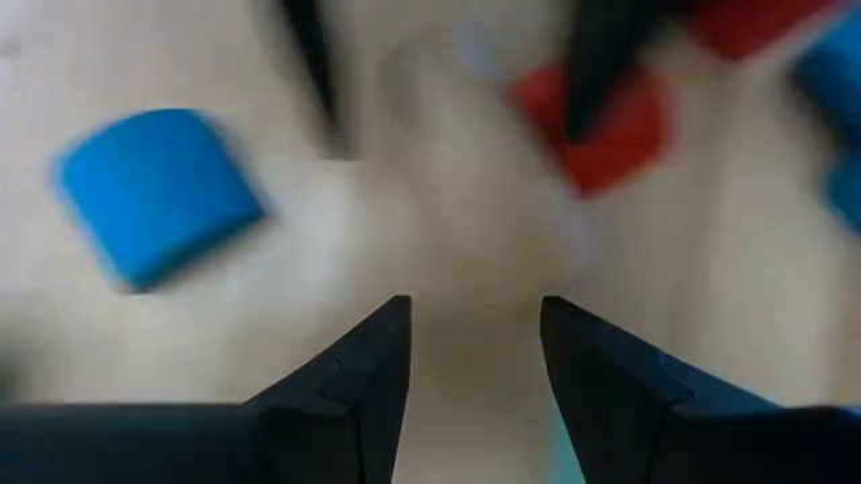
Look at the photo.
(1) the blue rounded block at (x=154, y=186), width
Use metres.
Solution: 0.033
